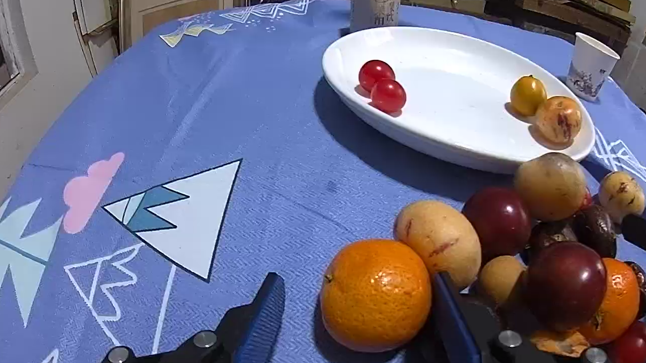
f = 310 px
Input: If the paper cup stays put and the large orange at pixel [377, 290] is nudged so they touch, which way is the large orange at pixel [377, 290] nudged, right or left, as the camera sees it?
Output: right
Input: Turn the image a quarter turn anticlockwise: which of the paper cup or the large orange at pixel [377, 290] is then nearer the left-hand edge?
Output: the paper cup
Input: Suppose a camera move to centre the white plate at pixel [458, 81] is too large. Which side of centre will the white plate at pixel [458, 81] end up on, right or left?
Output: left
Input: If the image were flipped left-to-right, on which side of the paper cup would the large orange at pixel [377, 290] be, right or left?
Output: right
Input: To focus on the paper cup instead of the large orange at pixel [377, 290], should a photographer set the lens farther or nearer?
Output: farther
Input: If an editor dragged the two together until they overlapped, respecting occlusion by depth, which of the paper cup or the large orange at pixel [377, 290] would get covered?
Output: the paper cup
